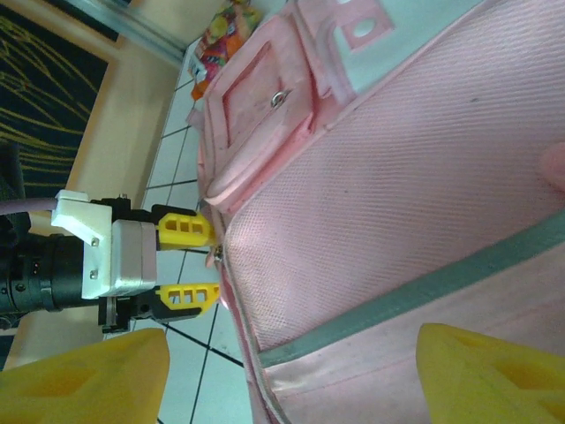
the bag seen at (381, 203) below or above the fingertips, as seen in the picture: above
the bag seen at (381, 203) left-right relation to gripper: right
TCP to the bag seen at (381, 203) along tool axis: 7.4 cm
